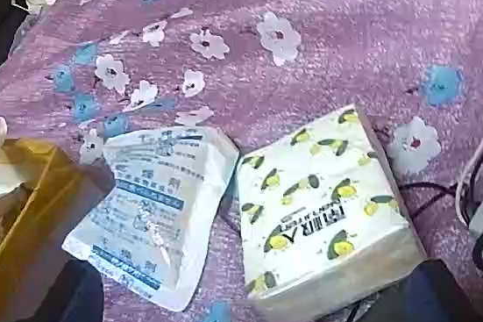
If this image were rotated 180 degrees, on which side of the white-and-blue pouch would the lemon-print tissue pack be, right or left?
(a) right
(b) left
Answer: b
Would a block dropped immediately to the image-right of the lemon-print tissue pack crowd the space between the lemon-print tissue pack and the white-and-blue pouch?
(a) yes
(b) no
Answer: b
